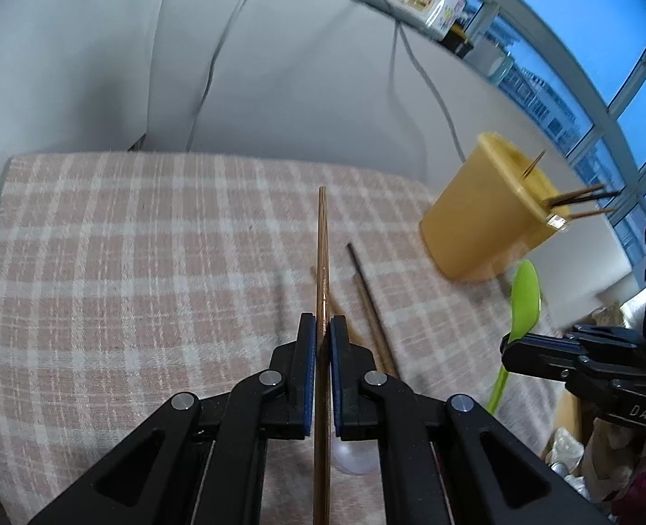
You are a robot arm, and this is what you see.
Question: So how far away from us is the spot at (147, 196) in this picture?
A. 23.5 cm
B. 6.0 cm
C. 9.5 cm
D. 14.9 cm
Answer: A. 23.5 cm

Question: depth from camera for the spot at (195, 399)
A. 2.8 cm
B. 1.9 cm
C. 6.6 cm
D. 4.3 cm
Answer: C. 6.6 cm

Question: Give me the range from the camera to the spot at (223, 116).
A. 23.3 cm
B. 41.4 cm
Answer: B. 41.4 cm

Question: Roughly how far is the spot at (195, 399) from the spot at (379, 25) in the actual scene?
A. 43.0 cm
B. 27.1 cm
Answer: A. 43.0 cm

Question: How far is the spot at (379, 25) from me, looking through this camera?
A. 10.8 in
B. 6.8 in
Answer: A. 10.8 in

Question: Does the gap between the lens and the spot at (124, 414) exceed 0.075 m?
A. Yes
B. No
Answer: A. Yes

